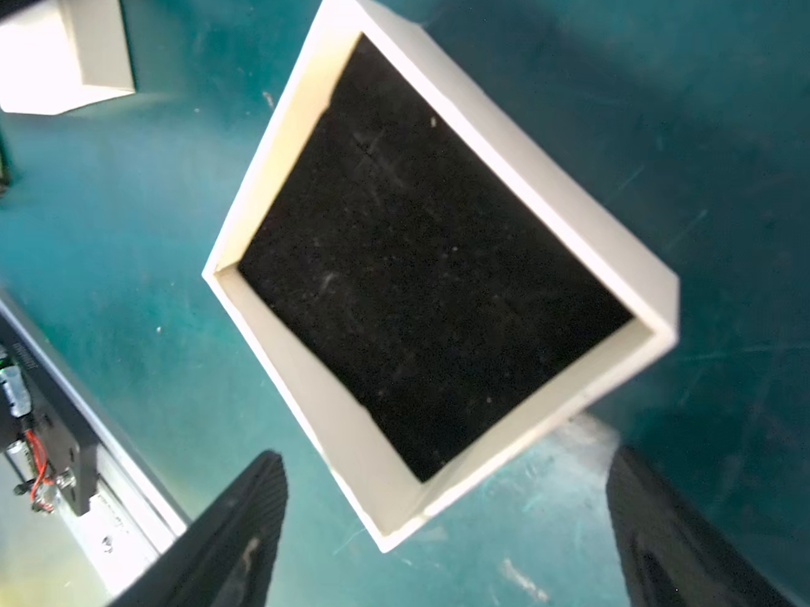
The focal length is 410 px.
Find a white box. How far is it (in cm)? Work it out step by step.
Pixel: (419, 62)
Opposite edges: (289, 79), (544, 435)
Span in the image = sqrt((544 - 289)**2 + (435 - 79)**2) = 438 px
Physical span ~ 9.6 cm
Distance = focal length * physical span / span in the image = 410 * 9.6 / 438 = 9.0 cm
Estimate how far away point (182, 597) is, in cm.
6.2
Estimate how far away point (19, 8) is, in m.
0.146
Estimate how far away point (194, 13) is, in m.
0.153
